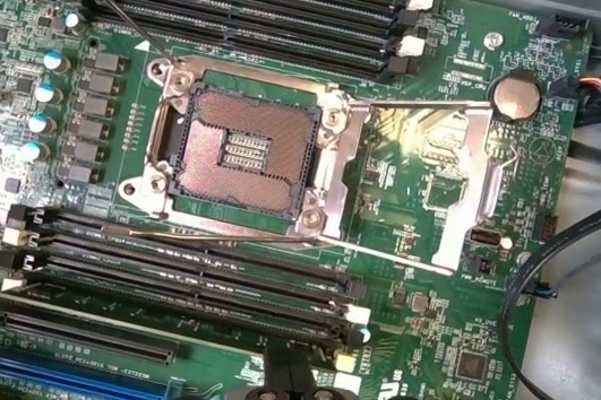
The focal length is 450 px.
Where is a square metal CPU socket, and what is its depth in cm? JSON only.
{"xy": [245, 154], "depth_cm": 20.1}
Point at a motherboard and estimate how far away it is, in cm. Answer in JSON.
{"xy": [323, 176], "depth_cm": 19.5}
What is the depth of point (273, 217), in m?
0.201
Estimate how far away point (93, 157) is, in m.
0.197
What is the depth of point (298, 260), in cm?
20.1
